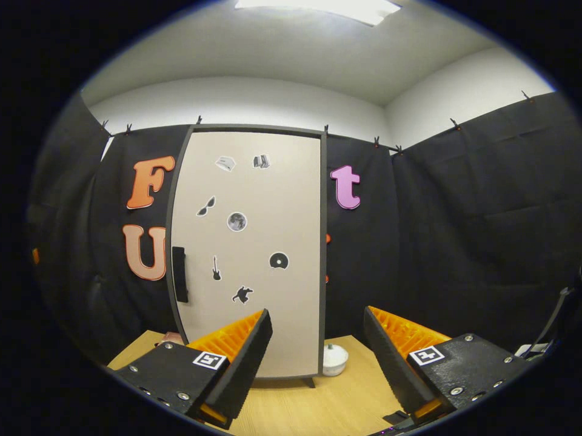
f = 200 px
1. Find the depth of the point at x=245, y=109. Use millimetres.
About 1332 mm.
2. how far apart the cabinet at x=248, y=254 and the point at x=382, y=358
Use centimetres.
My estimate is 39 cm.
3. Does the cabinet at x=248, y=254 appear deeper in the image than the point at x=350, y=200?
nope
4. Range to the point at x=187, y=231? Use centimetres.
The camera is 42 cm from the point at x=187, y=231.
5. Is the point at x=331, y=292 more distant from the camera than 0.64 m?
yep
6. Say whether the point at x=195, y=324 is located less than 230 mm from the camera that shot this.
nope
